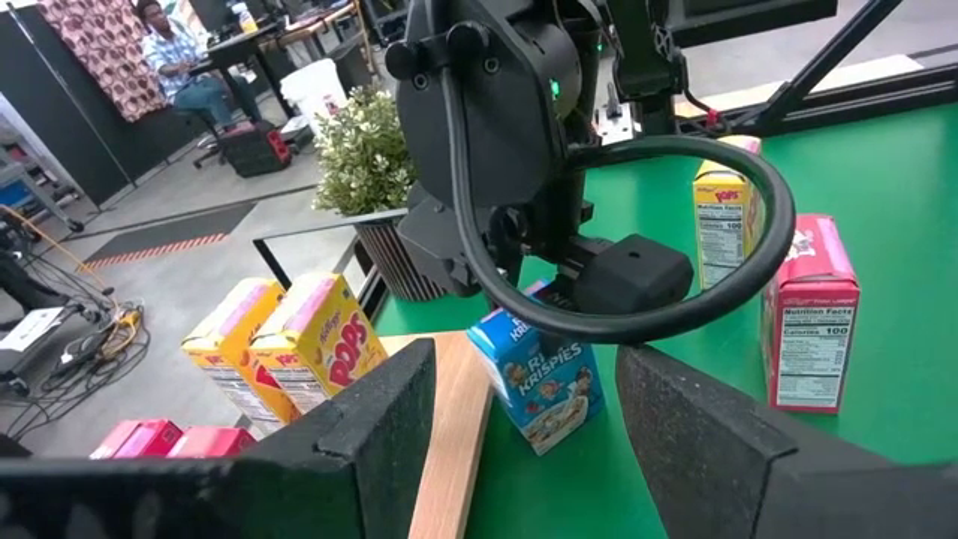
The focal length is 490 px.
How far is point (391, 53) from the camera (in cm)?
16.7
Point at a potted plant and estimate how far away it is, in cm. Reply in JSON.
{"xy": [364, 186], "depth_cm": 48.5}
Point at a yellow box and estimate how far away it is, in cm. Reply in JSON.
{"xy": [318, 346], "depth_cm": 33.2}
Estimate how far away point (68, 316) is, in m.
2.694
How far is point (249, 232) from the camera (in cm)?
310.6
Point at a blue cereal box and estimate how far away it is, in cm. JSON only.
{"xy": [541, 366], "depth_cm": 33.8}
